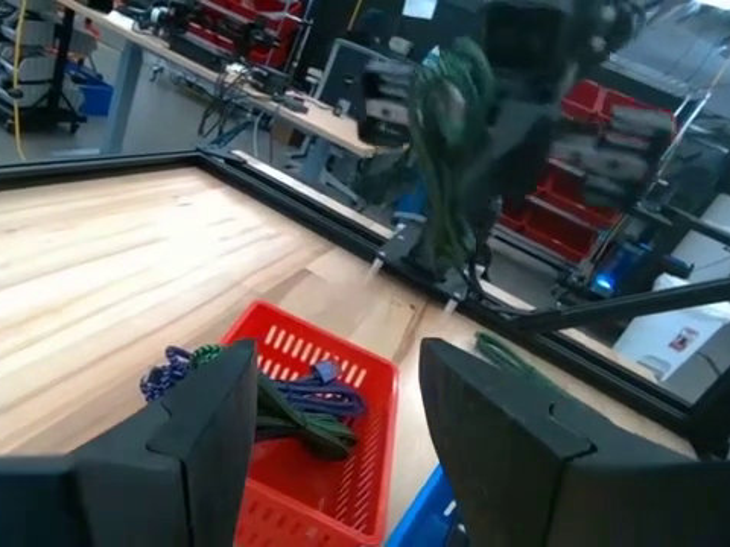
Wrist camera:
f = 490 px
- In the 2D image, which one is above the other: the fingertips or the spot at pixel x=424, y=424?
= the fingertips
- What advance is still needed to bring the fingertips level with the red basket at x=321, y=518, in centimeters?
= 6.5
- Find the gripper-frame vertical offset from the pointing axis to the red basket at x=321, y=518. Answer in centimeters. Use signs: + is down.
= 11.3
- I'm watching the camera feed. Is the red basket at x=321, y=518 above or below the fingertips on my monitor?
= below
